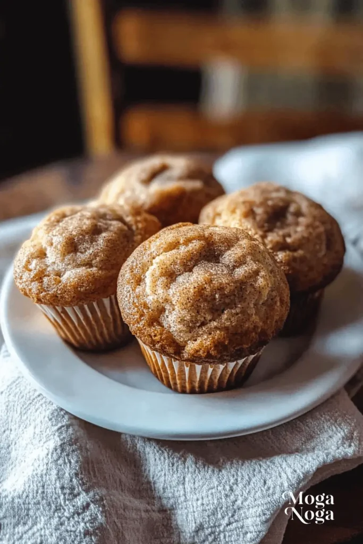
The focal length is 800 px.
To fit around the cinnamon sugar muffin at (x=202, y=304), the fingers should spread 7.5 centimetres.
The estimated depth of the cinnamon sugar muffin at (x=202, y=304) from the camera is 34.5 centimetres.
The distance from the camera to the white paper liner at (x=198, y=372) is 35.9 centimetres.
